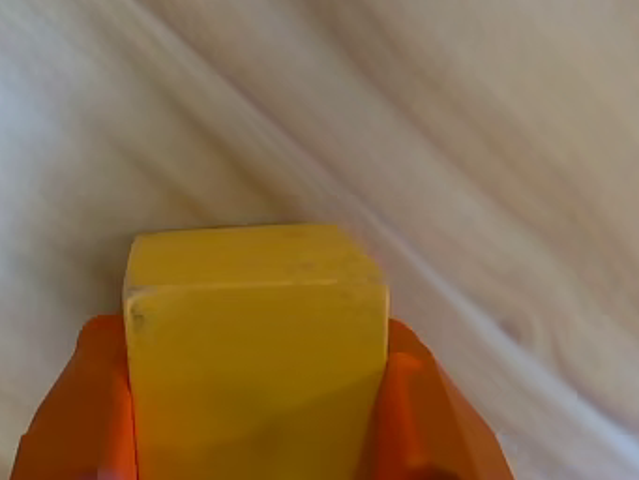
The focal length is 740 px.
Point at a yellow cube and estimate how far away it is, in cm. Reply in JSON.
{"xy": [257, 323], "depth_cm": 11.4}
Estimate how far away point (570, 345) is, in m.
0.171
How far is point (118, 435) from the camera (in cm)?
10.7
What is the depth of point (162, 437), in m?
0.121
